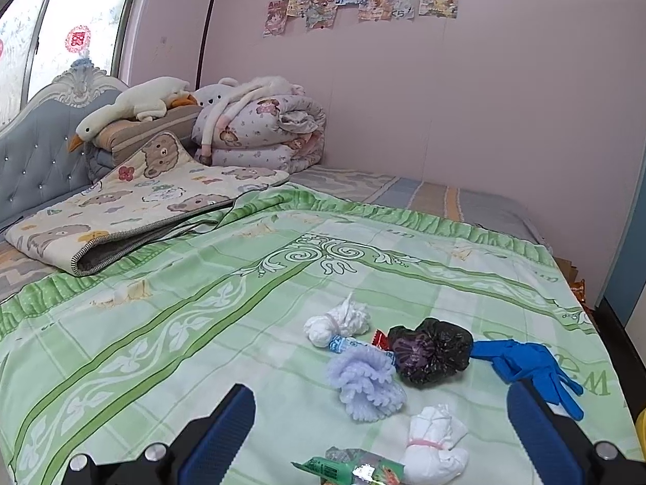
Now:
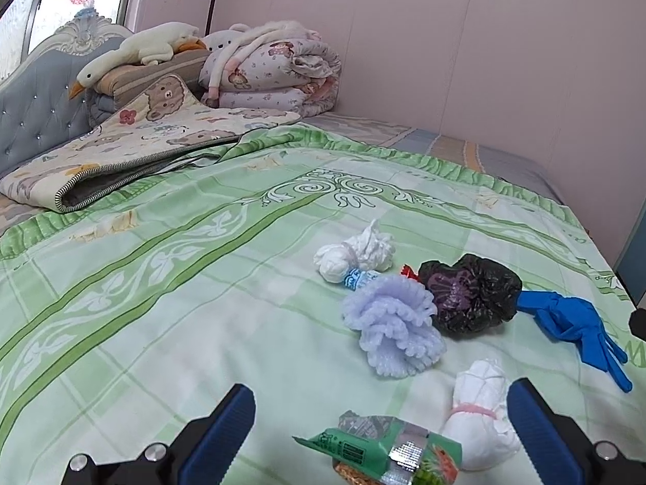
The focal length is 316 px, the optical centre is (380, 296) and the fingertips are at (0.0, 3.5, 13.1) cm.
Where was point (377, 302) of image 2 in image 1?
[349, 367]
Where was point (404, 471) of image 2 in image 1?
[363, 483]
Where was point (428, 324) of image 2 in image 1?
[389, 381]
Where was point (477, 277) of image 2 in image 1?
[432, 339]
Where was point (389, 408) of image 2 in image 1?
[363, 444]
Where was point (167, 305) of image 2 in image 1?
[187, 369]
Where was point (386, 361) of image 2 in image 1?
[360, 409]
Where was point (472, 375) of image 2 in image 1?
[422, 418]
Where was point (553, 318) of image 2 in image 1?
[507, 363]
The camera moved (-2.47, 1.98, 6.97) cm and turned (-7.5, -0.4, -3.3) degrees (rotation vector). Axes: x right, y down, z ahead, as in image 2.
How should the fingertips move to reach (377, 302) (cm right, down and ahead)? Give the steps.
Match in image 1: (349, 367)
Lens distortion: small
Corrected for the turn = (349, 367) rotated by (7.5, 0.4, 3.3) degrees = (349, 323)
Disparity in x = 349 − 377 = -28 px
Pixels from centre = 349 − 380 = -31 px
Depth = (focal length × move right − pixels from centre × move ahead) / disparity = (316 × (-2.47) − (-31) × 6.97) / (-28) = (-780.52 − (-216.07)) / (-28) = -564.45 / (-28) = 20.2 cm
Right of the camera = (x − centre x) × depth / focal length = (377 − 380) × 20.2 / 316 = -0.2 cm
Down from the camera = (y − centre y) × depth / focal length = (302 − 296) × 20.2 / 316 = 0.4 cm
From the fingertips = (right, down, depth) − fingertips = (-0.2, 0.4, 20.2) − (0.0, 3.5, 13.1) = (-0.2, -3.1, 7.1) cm
Between the fingers? no
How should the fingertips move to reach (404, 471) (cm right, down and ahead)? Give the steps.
Match in image 1: (363, 483)
Lens distortion: too large to triangulate
Depth by eye ≈ 11.1 cm
Right of the camera ≈ 0.9 cm
Down from the camera ≈ 6.9 cm
From the fingertips = (right, down, depth) − fingertips = (0.9, 6.9, 11.1) − (0.0, 3.5, 13.1) = (0.9, 3.4, -2.0) cm
Between the fingers? no
